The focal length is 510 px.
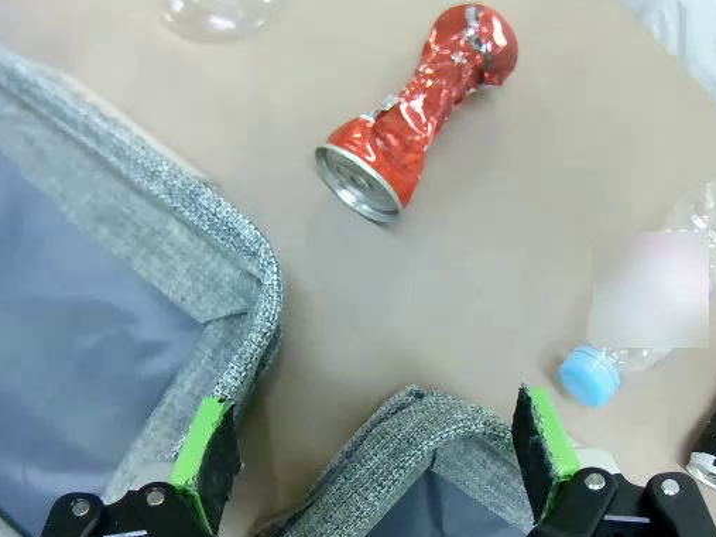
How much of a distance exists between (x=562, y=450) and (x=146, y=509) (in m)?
0.089

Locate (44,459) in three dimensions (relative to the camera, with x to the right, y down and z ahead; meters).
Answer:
(-0.166, 0.101, 0.223)

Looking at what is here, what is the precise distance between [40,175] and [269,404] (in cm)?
17.6

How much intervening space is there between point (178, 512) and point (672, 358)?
31.3 centimetres

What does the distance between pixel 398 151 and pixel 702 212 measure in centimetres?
19.1

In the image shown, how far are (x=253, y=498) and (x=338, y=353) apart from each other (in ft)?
0.288

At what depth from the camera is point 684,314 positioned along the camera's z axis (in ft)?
0.766

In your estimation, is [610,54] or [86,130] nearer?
[86,130]

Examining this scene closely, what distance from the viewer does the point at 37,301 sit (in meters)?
0.236

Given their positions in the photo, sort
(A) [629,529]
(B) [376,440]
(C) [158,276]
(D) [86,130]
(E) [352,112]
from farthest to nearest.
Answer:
1. (E) [352,112]
2. (C) [158,276]
3. (B) [376,440]
4. (D) [86,130]
5. (A) [629,529]

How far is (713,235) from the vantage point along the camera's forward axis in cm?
25.1

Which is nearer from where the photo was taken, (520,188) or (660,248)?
(660,248)

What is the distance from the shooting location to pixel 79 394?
0.232 meters

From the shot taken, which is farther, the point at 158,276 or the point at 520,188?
the point at 520,188

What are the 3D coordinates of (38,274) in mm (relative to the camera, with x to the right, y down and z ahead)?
(-170, 3, 237)

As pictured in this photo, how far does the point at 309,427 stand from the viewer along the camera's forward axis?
251 mm

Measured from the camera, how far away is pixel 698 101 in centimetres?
32.1

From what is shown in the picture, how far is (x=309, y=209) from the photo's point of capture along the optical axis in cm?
26.7

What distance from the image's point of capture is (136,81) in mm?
263

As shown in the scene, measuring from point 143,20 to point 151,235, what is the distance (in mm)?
139

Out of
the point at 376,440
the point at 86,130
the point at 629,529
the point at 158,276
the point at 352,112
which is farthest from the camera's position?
the point at 352,112

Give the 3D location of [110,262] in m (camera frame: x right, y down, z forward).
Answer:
(-0.128, -0.003, 0.244)

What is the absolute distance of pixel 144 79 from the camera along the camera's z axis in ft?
0.865
